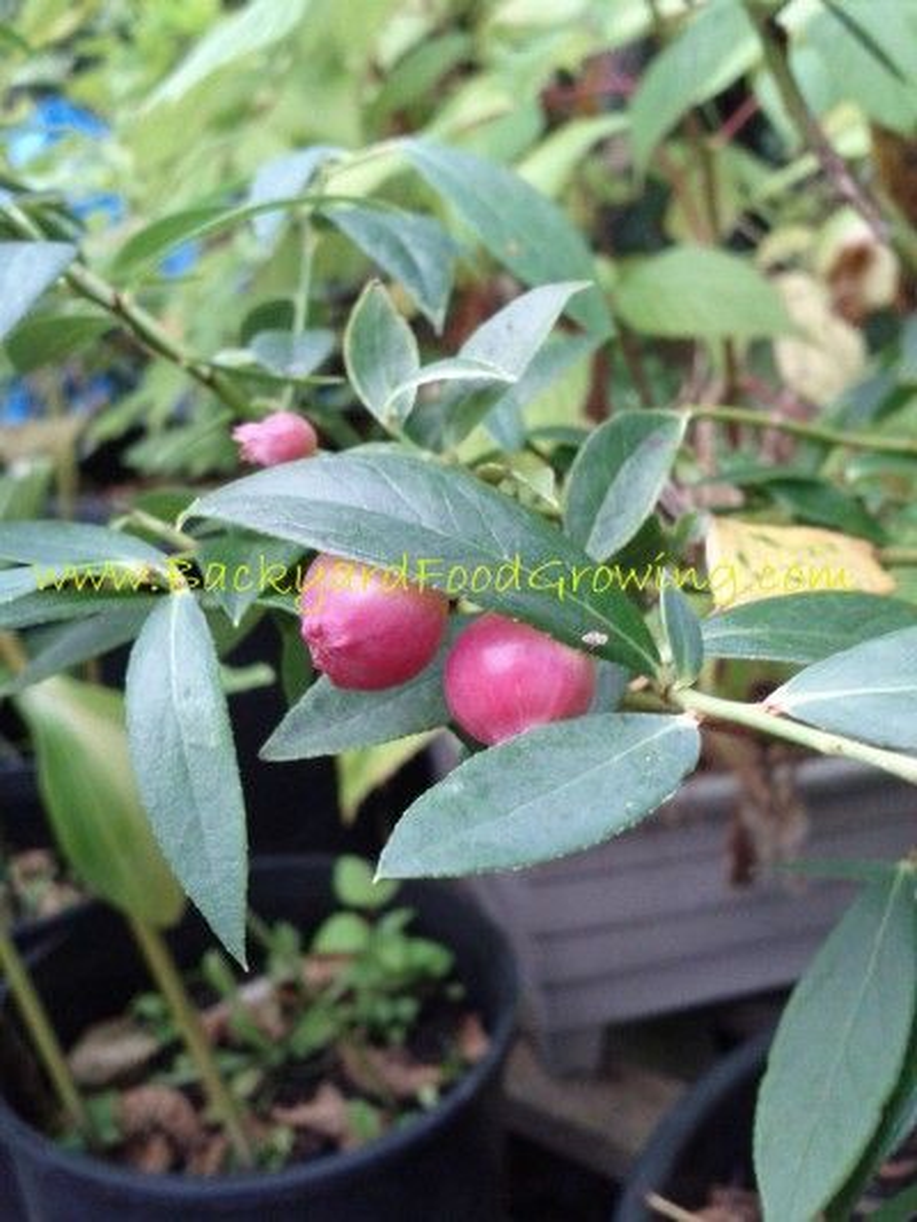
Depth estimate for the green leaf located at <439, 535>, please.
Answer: 0.18 m
